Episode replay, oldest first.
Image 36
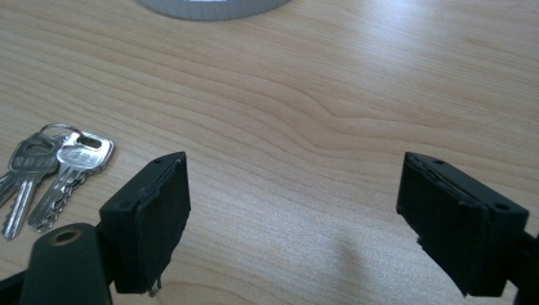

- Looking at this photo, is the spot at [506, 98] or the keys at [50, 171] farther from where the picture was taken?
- The spot at [506, 98].
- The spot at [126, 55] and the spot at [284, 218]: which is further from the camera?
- The spot at [126, 55].
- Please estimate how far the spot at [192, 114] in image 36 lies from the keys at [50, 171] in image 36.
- 3.1 inches.
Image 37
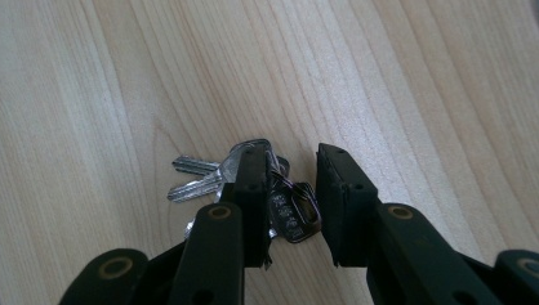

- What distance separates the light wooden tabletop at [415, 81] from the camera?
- 4.8 inches.
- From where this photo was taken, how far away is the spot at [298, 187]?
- 4.5 inches.
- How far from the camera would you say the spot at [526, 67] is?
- 4.6 inches.
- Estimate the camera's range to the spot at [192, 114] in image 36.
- 6.6 inches.
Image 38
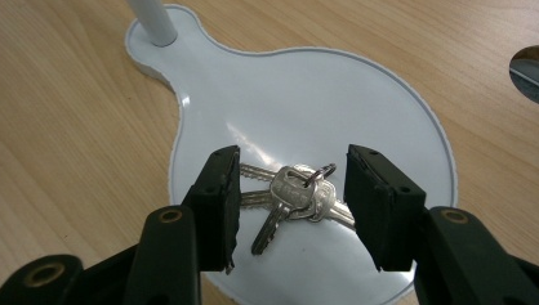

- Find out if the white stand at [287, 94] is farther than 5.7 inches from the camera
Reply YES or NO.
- YES.
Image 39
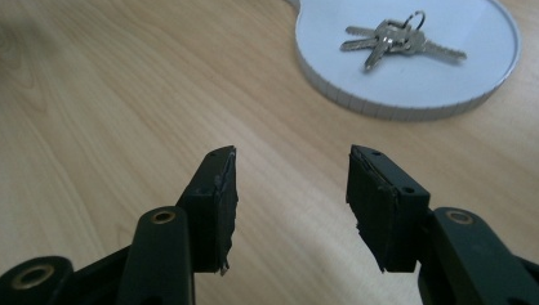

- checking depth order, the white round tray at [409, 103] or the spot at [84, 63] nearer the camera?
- The white round tray at [409, 103].
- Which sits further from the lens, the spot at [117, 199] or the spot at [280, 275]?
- The spot at [117, 199].
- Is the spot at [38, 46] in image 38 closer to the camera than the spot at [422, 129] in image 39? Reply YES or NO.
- NO.
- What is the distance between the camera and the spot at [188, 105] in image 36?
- 6.8 inches.
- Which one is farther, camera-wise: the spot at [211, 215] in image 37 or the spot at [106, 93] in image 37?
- The spot at [106, 93] in image 37.
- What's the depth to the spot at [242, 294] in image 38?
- 5.8 inches.
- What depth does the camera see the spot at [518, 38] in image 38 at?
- 7.8 inches.
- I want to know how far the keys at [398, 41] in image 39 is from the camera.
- 8.3 inches.
